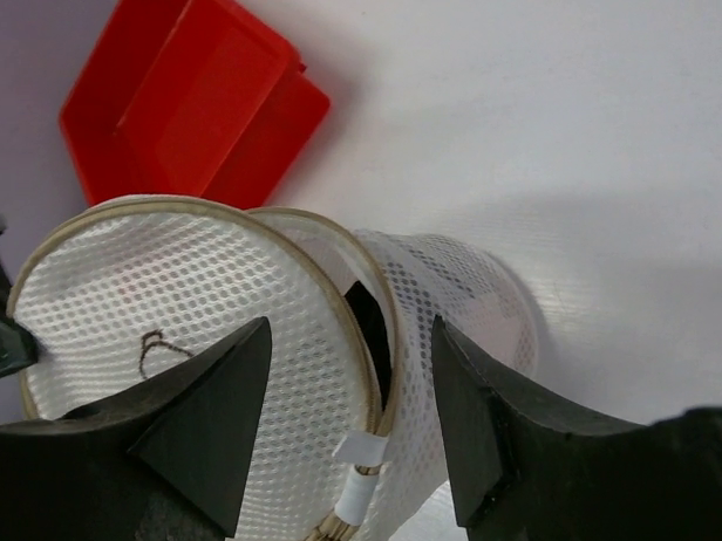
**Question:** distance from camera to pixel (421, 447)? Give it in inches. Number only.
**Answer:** 7.5

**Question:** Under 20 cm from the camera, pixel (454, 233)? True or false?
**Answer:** false

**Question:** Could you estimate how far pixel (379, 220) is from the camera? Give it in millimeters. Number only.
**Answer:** 386

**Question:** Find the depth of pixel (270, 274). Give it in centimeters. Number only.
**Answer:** 16.5

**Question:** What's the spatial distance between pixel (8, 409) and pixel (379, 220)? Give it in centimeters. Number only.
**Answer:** 67.9

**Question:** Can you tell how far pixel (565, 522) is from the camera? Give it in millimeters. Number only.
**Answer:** 55

